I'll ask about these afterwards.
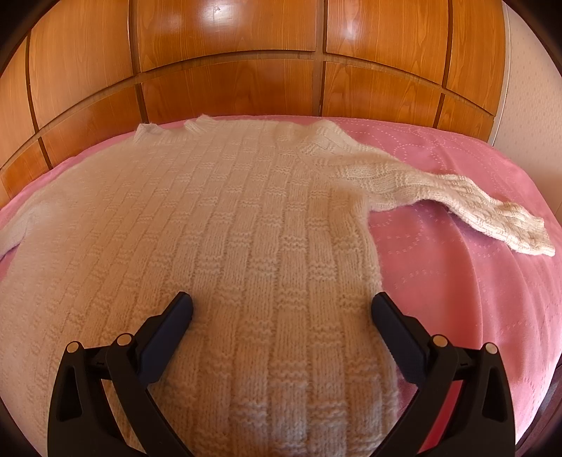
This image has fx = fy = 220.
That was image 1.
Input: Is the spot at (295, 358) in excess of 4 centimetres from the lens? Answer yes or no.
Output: Yes.
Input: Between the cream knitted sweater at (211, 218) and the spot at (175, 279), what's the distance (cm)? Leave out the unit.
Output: 5.4
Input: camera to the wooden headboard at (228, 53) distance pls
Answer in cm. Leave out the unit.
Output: 30.6
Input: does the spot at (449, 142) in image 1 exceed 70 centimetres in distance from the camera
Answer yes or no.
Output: No.
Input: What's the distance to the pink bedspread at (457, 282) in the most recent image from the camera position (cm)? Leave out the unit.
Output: 12.2
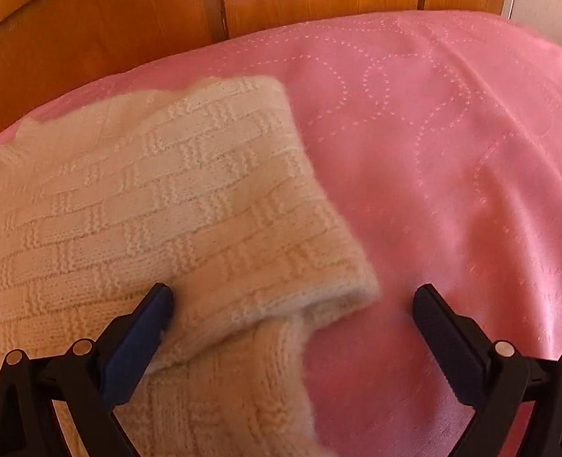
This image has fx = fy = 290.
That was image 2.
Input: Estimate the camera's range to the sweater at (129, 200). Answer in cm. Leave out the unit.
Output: 12.8
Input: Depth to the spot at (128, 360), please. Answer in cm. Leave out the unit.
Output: 7.4
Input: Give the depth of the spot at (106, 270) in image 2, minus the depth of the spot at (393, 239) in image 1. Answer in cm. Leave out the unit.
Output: -4.2
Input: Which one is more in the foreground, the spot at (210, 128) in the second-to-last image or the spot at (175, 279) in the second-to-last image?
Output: spot at (175, 279) in the second-to-last image
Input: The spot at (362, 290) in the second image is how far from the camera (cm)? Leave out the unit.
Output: 10.2
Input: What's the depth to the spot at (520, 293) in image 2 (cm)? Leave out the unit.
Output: 9.8
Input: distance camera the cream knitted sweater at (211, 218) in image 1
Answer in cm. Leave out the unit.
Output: 15.1
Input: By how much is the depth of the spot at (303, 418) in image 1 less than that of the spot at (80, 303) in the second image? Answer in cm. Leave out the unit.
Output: 3.9
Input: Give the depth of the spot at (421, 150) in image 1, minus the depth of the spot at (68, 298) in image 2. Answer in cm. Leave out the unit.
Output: 18.5
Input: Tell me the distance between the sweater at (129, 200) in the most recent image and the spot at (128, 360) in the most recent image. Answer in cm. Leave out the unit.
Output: 8.1
